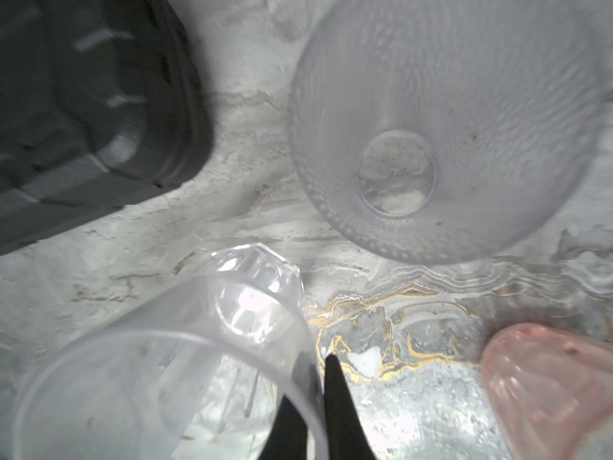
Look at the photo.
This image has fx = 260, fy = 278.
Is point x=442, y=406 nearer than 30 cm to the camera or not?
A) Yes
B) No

A) Yes

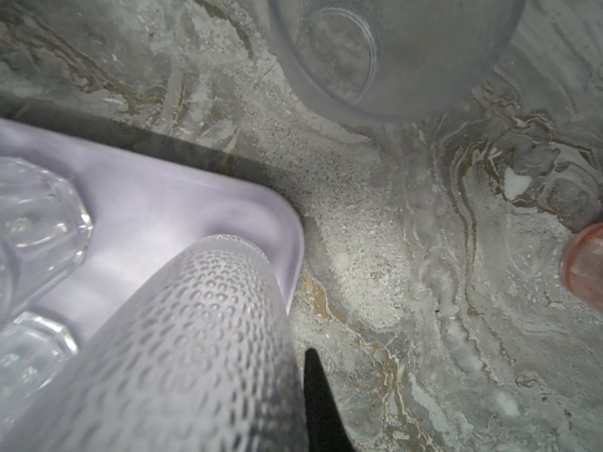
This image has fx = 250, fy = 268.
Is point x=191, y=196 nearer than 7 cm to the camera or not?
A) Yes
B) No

B) No

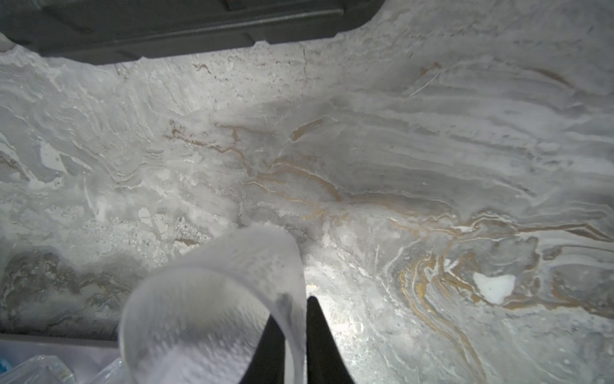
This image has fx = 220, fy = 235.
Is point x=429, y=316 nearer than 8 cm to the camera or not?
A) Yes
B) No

B) No

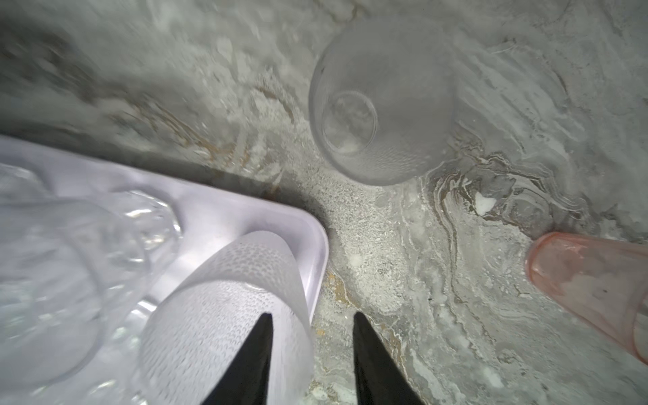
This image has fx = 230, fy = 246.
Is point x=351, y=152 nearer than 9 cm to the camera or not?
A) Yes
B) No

B) No

